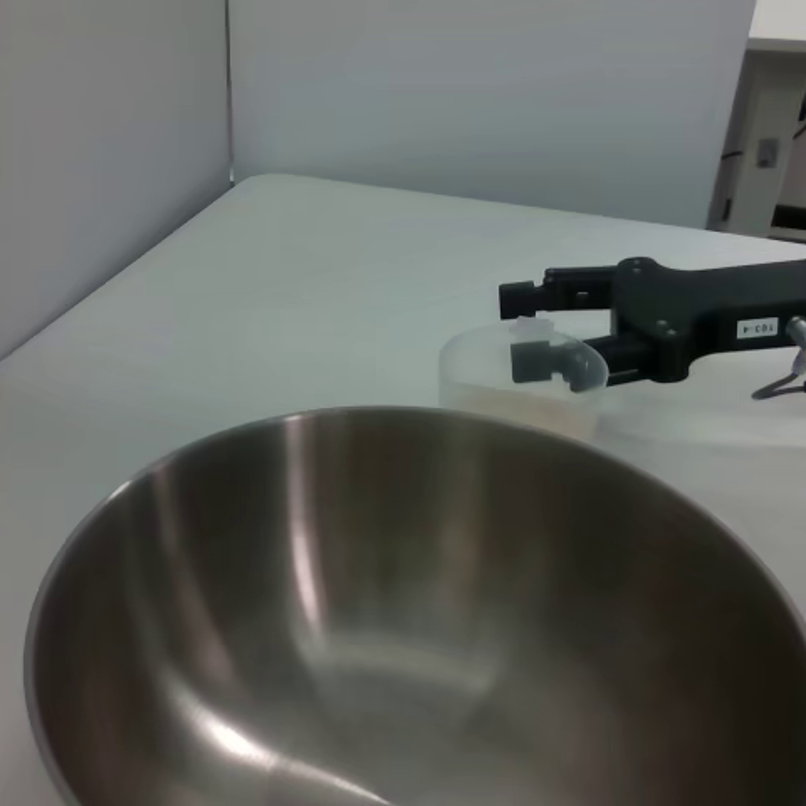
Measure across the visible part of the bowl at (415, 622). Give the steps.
True size ≈ 22.1 cm
Edge pixels: (36, 606), (791, 606)
Size in pixels = 791 − 36 = 755 px
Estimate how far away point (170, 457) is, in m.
0.365
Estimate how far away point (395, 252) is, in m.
0.723
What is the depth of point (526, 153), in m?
0.815
